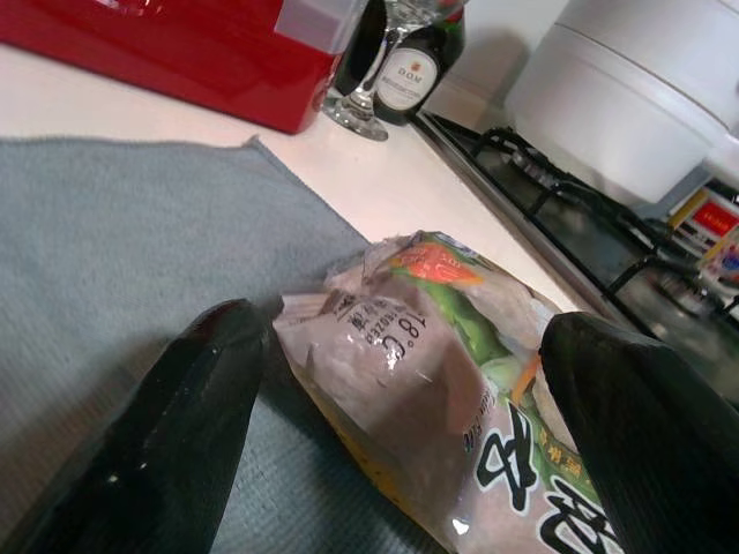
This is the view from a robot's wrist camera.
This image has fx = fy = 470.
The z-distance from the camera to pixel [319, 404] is 11.3 cm.
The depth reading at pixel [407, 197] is 32.3 cm.
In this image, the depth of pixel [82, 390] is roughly 10.3 cm.
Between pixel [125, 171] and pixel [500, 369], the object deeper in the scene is pixel [125, 171].
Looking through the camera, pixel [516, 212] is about 38.5 cm away.
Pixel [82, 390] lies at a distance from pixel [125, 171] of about 10.2 cm.
